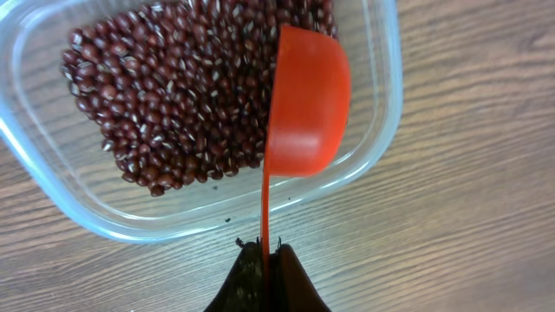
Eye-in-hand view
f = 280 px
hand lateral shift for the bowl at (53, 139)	Left: 5.6 inches
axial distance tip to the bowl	3.7 inches
